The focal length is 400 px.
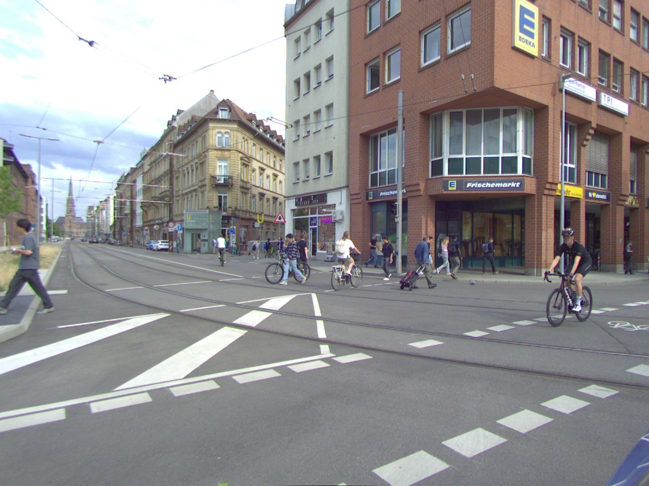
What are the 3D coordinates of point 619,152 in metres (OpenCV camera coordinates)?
(16.21, -4.77, 21.77)

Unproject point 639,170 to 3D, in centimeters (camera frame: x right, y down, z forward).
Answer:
(1922, -424, 2419)

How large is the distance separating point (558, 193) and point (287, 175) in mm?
18161

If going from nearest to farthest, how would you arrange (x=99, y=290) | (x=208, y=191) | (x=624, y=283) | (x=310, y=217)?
(x=99, y=290), (x=624, y=283), (x=310, y=217), (x=208, y=191)

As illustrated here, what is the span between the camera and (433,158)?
1907 cm

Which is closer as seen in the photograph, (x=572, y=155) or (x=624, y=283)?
(x=624, y=283)

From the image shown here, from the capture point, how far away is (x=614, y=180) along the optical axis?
2201cm

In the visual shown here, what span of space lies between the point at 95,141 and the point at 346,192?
1314cm

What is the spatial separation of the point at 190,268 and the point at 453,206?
14.1 meters

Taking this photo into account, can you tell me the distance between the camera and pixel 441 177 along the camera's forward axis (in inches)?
722

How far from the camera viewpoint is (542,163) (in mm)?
17881

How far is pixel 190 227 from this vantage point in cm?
4268

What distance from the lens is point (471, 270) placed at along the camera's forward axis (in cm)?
1902

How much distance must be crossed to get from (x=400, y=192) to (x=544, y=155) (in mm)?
6481

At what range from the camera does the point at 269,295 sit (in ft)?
35.2

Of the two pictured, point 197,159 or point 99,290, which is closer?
point 99,290

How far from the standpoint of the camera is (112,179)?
45.4 meters

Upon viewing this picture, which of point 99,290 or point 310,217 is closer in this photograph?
point 99,290

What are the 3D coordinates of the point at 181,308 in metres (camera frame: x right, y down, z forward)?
(-3.03, 1.35, 8.63)

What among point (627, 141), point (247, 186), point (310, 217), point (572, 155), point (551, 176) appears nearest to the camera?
point (551, 176)

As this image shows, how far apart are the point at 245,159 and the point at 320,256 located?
28.1m

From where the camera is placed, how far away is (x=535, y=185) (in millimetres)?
17740

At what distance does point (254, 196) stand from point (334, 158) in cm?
3160
